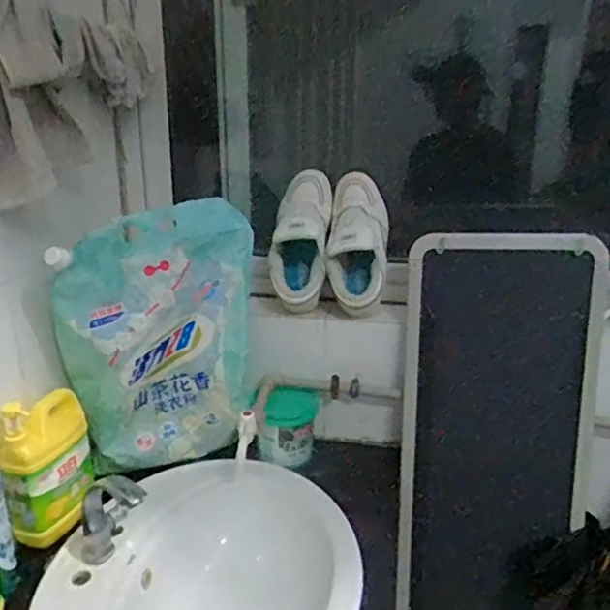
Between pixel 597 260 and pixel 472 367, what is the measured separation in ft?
1.045

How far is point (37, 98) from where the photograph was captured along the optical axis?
84.7 centimetres

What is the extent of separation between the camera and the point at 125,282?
40.64 inches

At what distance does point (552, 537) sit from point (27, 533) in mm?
955

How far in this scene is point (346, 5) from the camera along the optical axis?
3.439 feet

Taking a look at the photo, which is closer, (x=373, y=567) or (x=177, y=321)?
(x=177, y=321)

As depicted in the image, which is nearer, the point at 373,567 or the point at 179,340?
the point at 179,340

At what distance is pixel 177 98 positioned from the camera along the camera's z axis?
1.244 meters

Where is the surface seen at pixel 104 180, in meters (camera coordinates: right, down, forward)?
(-0.396, -0.245, 1.228)

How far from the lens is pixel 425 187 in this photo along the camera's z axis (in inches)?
43.51

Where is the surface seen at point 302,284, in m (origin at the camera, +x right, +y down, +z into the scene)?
(-0.005, -0.040, 1.194)

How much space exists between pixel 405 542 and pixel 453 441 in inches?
9.54

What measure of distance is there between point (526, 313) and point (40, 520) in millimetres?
885

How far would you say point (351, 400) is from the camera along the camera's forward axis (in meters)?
1.204

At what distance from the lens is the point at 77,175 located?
3.804 ft

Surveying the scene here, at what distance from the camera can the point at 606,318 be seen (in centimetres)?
109.0

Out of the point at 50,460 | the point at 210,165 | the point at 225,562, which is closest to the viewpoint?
the point at 50,460

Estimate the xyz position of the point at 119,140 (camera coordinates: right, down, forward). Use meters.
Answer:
(-0.364, -0.322, 1.221)

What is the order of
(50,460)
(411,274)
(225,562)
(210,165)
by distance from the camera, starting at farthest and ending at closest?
(210,165), (411,274), (225,562), (50,460)

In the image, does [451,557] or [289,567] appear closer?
[289,567]

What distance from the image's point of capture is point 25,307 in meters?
0.978

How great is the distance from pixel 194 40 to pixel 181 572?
96.7cm

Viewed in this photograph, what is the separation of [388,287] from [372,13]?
1.544 feet
